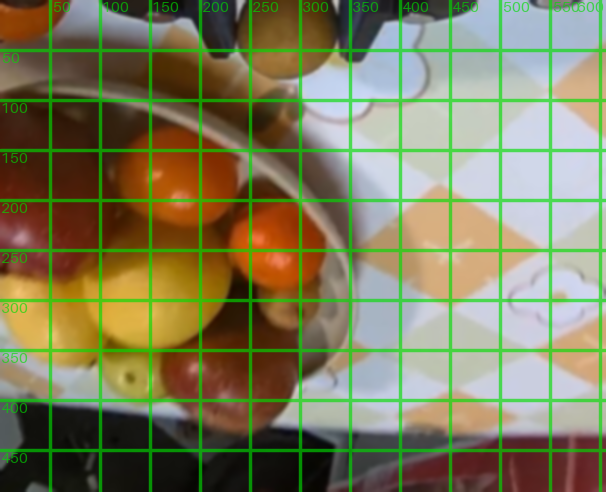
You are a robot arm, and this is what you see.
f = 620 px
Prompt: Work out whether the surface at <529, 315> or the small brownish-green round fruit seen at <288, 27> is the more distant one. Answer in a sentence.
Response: That's the surface at <529, 315>.

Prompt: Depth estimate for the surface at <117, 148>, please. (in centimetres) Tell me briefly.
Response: Roughly 23.5 cm from the viewpoint.

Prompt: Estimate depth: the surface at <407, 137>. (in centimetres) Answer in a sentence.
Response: I'd say 21.5 cm.

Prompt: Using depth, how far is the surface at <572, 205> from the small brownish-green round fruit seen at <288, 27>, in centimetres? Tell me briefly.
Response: Close to 13.8 cm.

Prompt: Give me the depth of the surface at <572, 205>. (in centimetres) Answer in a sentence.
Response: Its depth is about 22.2 cm.

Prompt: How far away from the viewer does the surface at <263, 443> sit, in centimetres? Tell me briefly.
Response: 135.8 cm or so.

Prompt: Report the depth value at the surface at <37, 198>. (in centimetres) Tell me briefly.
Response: Looks like 18.1 cm.

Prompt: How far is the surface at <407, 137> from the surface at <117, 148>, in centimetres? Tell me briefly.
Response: Estimated: 11.1 cm.

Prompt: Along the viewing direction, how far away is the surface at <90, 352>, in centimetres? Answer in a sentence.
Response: That's 26.6 cm.

